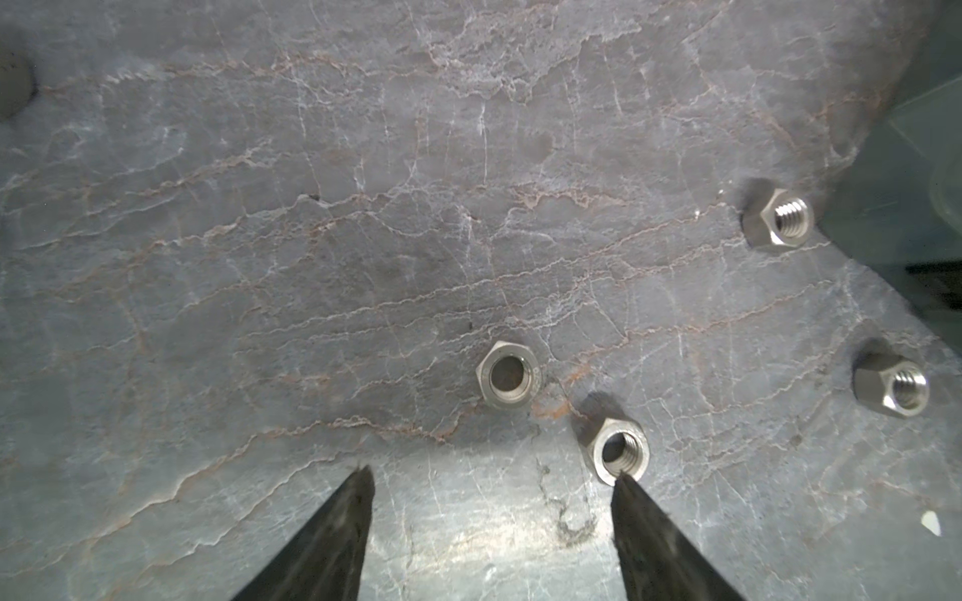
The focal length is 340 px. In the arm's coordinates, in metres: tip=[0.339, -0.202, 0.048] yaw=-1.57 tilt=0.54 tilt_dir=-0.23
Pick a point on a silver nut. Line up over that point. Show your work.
Silver nut: at (509, 372)
Where the gripper would land: (474, 437)
Offset right in the picture ~ 0.015 m
Offset up in the picture ~ 0.025 m
Picture right, in the arm's axes = (cos(yaw), sin(yaw)) = (cos(-1.57), sin(-1.57)) = (0.001, -1.000)
Picture up, in the arm's axes = (-sin(yaw), cos(yaw)) = (1.000, 0.001)
Move = offset right * picture right + offset up * picture up = 0.015 * (0.001, -1.000) + 0.025 * (1.000, 0.001) = (0.025, -0.015) m
Goal = tip + move = (0.339, -0.202) + (0.025, -0.015) = (0.364, -0.217) m
Length of the move = sqrt(0.025**2 + (-0.015)**2) = 0.029 m
Already lined up (within 0.02 m)? 0.029 >= 0.02, so no
